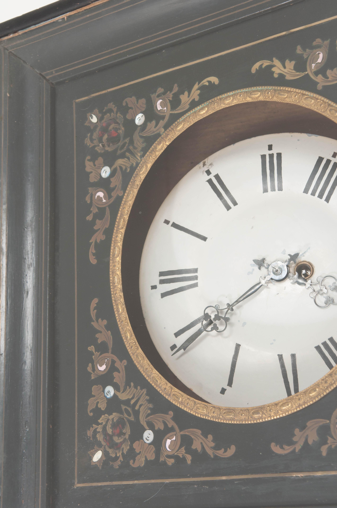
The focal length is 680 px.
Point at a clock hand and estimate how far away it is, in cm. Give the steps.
Position in the image: (272, 275)
Edge pixels: (171, 355), (284, 263)
Span in pixels = √((284 − 171)² + (355 − 263)²) = 146 px
Actual span ≈ 11.5 cm
Distance = focal length × actual span / span in pixels = 680 × 11.5 / 146 = 53.6 cm
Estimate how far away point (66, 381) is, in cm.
55.2
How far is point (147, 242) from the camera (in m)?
0.578
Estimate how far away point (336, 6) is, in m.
0.504
